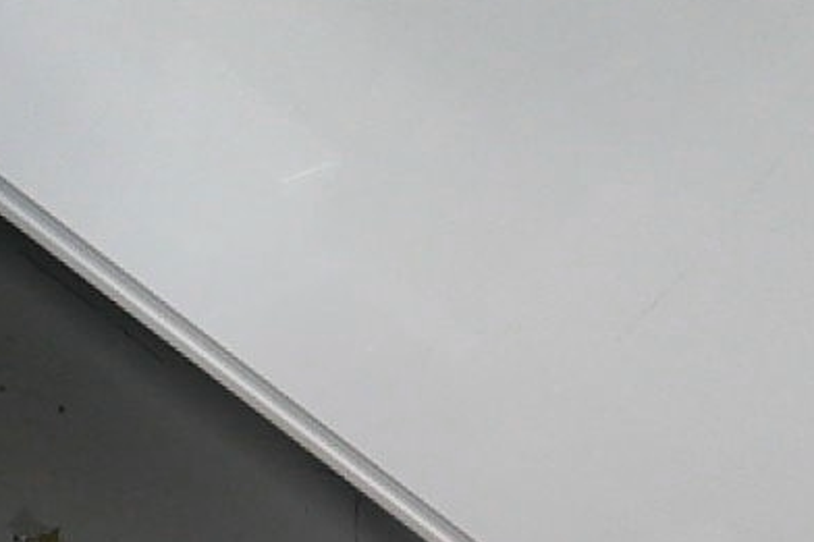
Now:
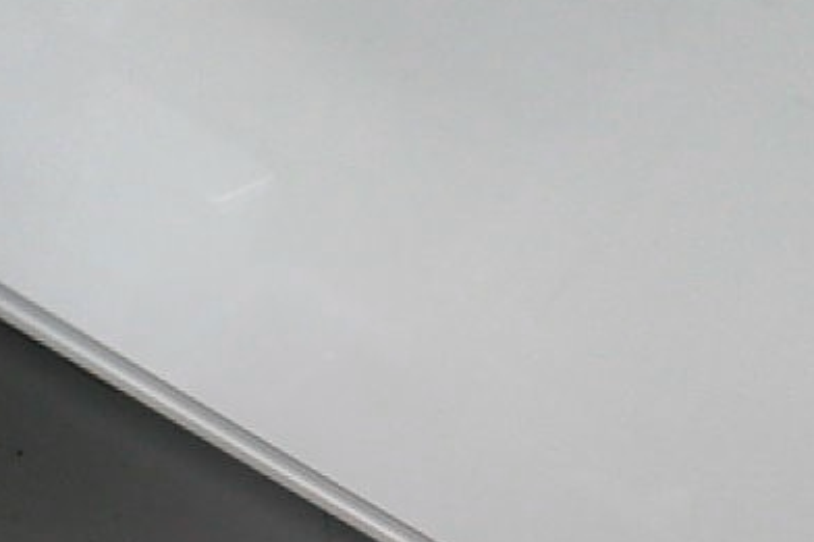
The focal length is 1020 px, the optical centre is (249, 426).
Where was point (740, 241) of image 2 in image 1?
out of view
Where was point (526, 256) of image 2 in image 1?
[619, 270]
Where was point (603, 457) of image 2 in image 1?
[667, 486]
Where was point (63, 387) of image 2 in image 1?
[113, 348]
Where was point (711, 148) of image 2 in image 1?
out of view
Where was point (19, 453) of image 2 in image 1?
[63, 408]
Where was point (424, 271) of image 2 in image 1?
[510, 272]
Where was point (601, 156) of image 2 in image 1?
[713, 176]
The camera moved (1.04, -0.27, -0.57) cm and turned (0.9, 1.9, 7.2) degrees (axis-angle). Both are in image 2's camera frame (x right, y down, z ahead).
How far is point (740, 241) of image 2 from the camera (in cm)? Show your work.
Same point in image 1: out of view, so can't triangulate
Depth ≈ 36.1 cm
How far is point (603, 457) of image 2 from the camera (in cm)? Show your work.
Same point in image 1: (667, 486)
Lens distortion: small
Corrected for the turn = (667, 486) rotated by (-0.9, -1.9, -7.2) degrees = (633, 451)
Disparity in x = 633 - 603 = 30 px
Pixels from centre = 633 - 249 = 384 px
Depth = (focal length * move right - pixels from centre * move ahead) / disparity = (1020 * 1.04 - 384 * (-0.57)) / 30 = (1060.8 - (-218.88)) / 30 = 1279.68 / 30 = 42.7 cm
